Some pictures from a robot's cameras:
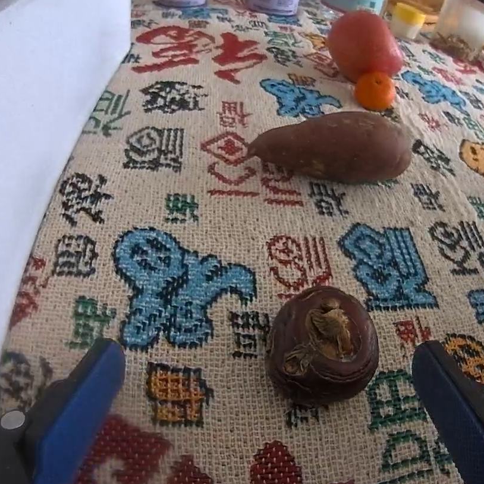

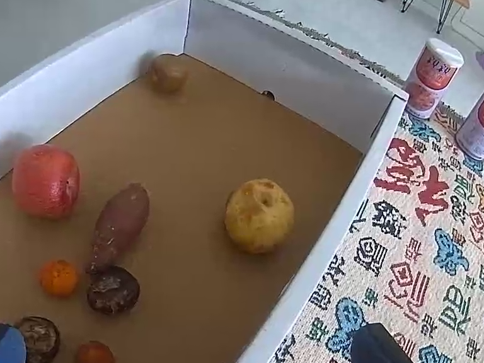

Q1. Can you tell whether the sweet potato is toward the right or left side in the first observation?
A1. right

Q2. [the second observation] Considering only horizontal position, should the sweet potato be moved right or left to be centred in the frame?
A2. right

